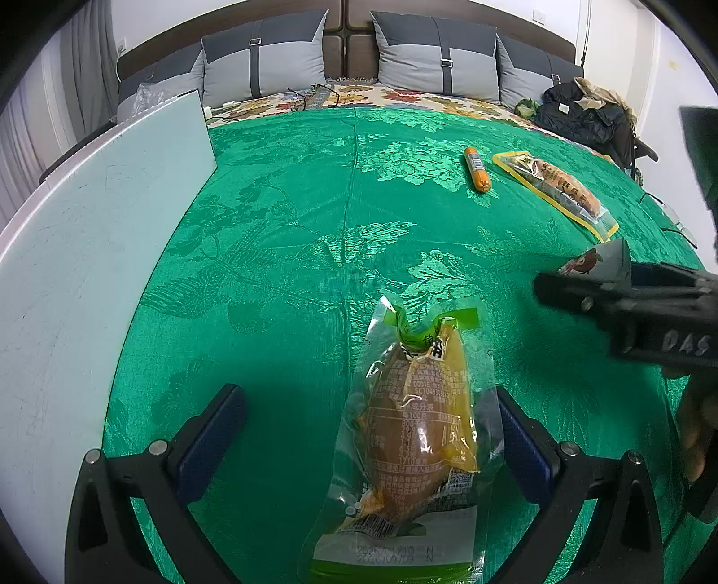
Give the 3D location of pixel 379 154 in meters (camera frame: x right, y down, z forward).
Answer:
(0.018, -0.160, 0.255)

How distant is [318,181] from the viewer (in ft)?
0.71

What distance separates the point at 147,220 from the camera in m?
0.15

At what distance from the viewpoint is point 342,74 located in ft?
3.00

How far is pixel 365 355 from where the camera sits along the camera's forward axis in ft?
0.37

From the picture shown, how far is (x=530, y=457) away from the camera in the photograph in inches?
2.61

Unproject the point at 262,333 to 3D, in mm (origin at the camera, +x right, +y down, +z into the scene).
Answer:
(-50, 12, 131)

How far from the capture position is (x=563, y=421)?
0.10 meters

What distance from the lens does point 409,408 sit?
85 millimetres

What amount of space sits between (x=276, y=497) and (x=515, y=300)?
6.17 inches

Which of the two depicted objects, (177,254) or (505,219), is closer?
(177,254)

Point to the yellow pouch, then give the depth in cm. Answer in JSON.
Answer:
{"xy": [414, 431], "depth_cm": 8.1}

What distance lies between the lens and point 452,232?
177 millimetres

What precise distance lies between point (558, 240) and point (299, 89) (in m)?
1.12

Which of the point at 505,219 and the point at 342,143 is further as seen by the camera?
the point at 342,143

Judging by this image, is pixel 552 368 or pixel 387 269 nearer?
pixel 552 368

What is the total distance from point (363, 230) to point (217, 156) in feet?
0.84

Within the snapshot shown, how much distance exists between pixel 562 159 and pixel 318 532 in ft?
1.77
